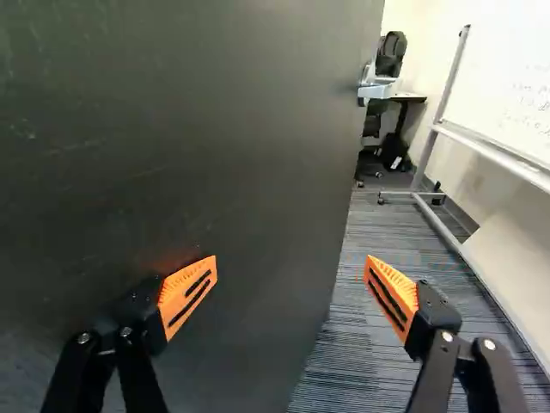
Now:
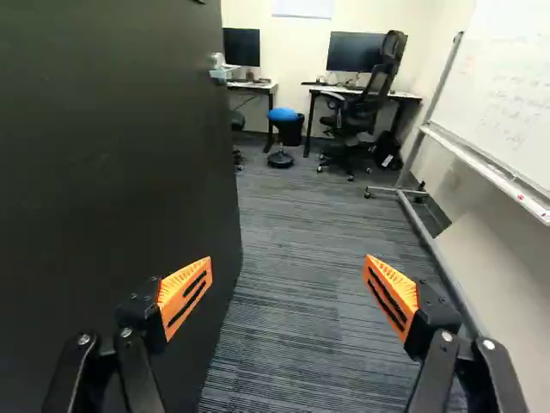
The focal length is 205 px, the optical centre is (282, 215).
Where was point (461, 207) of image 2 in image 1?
[487, 208]
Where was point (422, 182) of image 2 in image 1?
[437, 183]
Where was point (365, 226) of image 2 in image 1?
[384, 235]
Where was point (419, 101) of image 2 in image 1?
[424, 100]
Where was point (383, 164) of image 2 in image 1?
[392, 167]
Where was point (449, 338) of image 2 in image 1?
on the gripper
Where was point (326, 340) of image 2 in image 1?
[361, 373]
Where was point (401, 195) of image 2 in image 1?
[418, 199]
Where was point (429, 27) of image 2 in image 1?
[425, 25]
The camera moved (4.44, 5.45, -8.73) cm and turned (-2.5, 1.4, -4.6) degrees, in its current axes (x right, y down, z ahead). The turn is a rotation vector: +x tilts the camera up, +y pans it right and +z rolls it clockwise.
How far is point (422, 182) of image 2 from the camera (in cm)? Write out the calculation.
Match in image 1: (437, 183)
Lens distortion: small
Corrected for the turn = (437, 183) rotated by (2.5, -1.4, 4.6) degrees = (433, 187)
Parallax in x = 433 - 422 = 11 px
Pixels from centre = 433 - 282 = 151 px
Depth = (focal length * move right - pixels from centre * move ahead) / parallax = (205 * 4.44 - 151 * (-8.73)) / 11 = (910.2 - (-1318.23)) / 11 = 2228.43 / 11 = 202.6 cm
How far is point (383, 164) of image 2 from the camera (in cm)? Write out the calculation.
Match in image 1: (392, 167)
Lens distortion: small
Corrected for the turn = (392, 167) rotated by (2.5, -1.4, 4.6) degrees = (391, 167)
Parallax in x = 391 - 383 = 8 px, too small to triangulate
Estimated depth: about 251.2 cm
